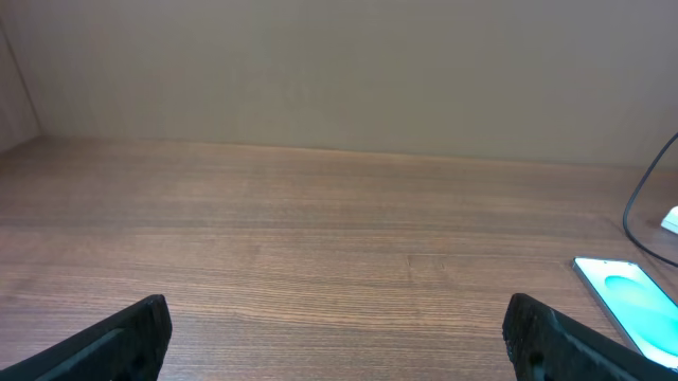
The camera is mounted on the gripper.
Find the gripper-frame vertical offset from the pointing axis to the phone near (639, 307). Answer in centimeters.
The up/down move of the end effector in its own frame that lines it up with the phone near (639, 307) is 17.2 cm down.
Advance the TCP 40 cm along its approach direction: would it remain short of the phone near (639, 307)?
Nope.
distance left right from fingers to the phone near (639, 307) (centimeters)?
Compared with the fingertips, the phone near (639, 307) sits off to the side by 28.9 cm to the right.
